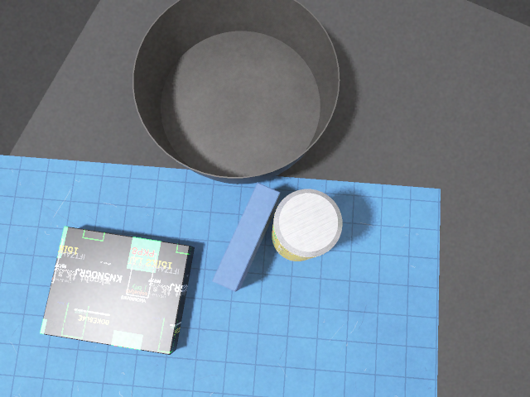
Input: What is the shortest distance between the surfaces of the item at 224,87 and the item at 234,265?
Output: 0.5 cm
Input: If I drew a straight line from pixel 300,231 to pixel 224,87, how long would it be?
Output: 22.4 cm
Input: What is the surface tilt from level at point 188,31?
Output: 82°
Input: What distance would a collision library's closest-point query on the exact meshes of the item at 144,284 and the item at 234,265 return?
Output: 3.2 cm
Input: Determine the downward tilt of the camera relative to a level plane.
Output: 81°
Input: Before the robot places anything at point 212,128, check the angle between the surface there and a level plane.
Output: 0°
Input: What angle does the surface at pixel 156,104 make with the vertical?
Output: 10°
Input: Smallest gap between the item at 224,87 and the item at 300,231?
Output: 3.2 cm
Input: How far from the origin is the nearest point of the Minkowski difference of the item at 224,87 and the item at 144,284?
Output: 6.9 cm
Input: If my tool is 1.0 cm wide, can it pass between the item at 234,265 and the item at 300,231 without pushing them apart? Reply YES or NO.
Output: NO
